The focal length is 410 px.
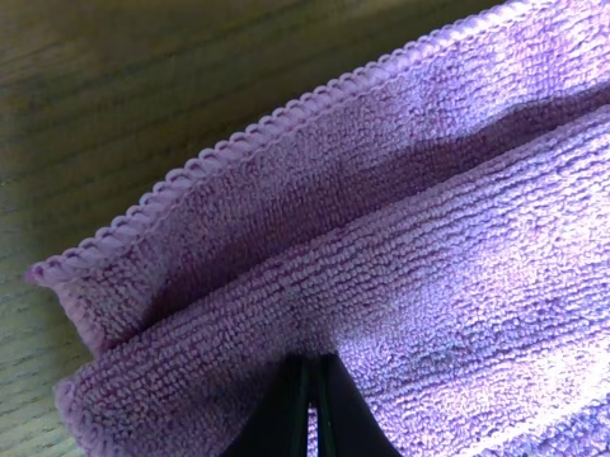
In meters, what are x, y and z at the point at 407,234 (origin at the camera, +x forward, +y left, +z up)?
(0.082, -0.020, -0.001)

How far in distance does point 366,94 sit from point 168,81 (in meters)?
0.039

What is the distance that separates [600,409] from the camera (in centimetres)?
10.0

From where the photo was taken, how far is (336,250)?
8.1 cm

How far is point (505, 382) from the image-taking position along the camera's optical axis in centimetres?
9.3

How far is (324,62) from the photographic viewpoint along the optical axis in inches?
3.36

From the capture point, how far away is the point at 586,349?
0.093m

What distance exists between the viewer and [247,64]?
8.3 centimetres

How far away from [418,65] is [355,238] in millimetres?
37

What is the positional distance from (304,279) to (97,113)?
5.1 centimetres

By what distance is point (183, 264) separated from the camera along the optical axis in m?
0.082

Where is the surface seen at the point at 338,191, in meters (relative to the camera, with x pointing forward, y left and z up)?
(0.086, -0.007, 0.008)

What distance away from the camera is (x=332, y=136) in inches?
3.27

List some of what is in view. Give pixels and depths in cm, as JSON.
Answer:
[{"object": "scalloped hem", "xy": [217, 150], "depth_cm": 7.9}]

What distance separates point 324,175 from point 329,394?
0.042 meters
